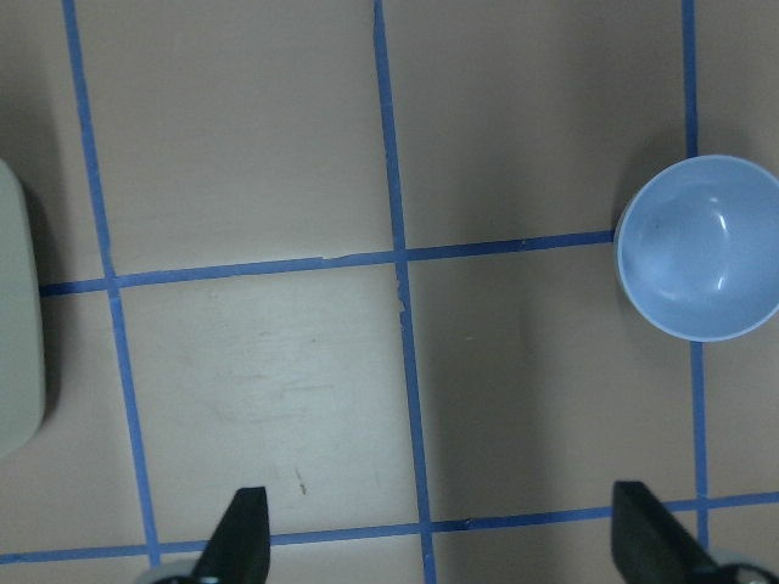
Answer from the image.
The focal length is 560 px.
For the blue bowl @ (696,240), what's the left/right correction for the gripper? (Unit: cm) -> 23.1 centimetres to the right
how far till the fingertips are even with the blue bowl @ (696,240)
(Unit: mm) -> roughly 307 millimetres
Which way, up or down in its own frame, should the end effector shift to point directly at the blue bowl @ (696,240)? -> up
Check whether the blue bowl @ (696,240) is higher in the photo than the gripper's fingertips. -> yes
